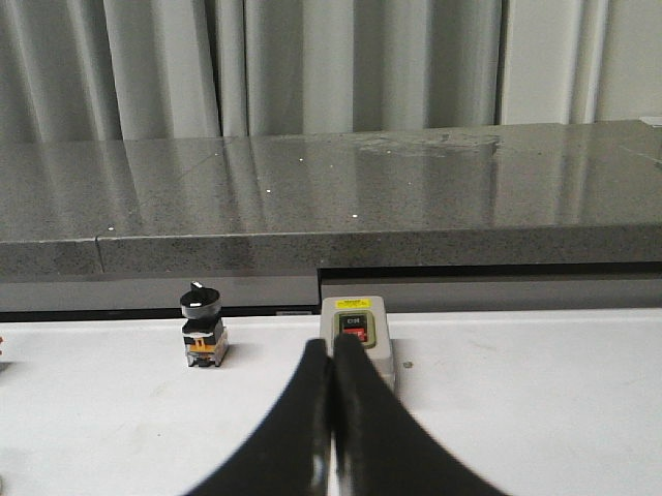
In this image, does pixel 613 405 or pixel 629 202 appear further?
pixel 629 202

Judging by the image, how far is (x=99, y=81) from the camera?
107.1 centimetres

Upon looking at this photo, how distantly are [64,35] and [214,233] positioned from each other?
2.650 ft

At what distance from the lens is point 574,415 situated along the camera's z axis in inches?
15.33

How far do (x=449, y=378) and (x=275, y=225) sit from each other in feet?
0.757

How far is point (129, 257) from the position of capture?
1.730 feet

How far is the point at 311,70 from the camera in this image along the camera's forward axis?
3.568 ft

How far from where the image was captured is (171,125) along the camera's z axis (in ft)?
3.653

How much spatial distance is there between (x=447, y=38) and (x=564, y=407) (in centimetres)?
83.6

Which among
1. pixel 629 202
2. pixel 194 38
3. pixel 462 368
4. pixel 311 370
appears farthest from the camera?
pixel 194 38

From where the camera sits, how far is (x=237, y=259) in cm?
52.4

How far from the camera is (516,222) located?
1.683 feet

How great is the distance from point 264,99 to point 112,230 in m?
0.606

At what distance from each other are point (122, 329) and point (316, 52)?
74.0 centimetres

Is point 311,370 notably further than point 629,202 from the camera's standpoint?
No

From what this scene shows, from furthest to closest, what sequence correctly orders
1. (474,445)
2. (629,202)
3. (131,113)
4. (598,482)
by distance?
(131,113) → (629,202) → (474,445) → (598,482)

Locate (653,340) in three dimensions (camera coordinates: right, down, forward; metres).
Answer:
(0.303, 0.097, 0.479)

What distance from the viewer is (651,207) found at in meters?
0.538

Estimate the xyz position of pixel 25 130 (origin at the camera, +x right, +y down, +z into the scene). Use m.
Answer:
(-0.670, -0.234, 1.140)

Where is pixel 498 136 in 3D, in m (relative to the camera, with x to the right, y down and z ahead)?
(0.318, -0.185, 0.956)

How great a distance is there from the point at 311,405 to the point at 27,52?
3.970ft

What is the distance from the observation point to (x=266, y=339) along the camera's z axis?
509mm
